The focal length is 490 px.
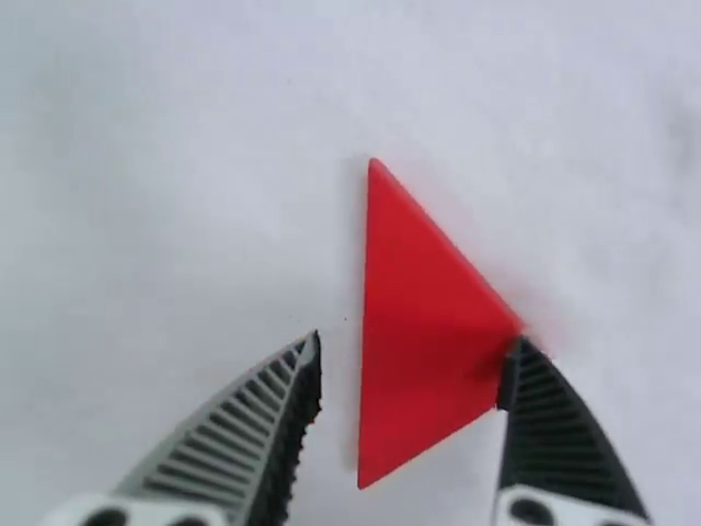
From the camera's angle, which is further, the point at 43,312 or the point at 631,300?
the point at 43,312

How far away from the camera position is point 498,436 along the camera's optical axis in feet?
0.496

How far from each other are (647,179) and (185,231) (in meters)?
0.123

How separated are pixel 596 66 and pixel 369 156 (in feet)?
0.187

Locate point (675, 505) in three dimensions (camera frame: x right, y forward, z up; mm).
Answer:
(100, 151, -75)

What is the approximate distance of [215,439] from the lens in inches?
3.50

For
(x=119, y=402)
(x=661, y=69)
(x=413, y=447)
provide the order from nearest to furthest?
(x=661, y=69) → (x=413, y=447) → (x=119, y=402)

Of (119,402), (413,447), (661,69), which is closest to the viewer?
(661,69)

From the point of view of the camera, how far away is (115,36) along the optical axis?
0.128 metres

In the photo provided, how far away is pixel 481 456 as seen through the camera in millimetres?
155

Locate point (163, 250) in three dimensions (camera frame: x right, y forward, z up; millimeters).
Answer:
(-55, 146, 4)

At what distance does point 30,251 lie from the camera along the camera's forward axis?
5.95 inches

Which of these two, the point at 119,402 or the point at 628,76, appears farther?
the point at 119,402

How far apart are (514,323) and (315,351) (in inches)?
2.04

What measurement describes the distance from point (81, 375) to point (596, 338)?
0.160m

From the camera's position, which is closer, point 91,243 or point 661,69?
point 661,69

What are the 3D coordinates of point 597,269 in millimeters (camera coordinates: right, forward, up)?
(65, 131, -2)

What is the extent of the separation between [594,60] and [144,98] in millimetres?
113

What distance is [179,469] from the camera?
8.3 centimetres

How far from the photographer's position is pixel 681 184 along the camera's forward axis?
12.2 cm

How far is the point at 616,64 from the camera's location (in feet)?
0.378

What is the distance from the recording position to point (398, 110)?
4.89 inches

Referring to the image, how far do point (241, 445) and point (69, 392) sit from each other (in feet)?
0.360
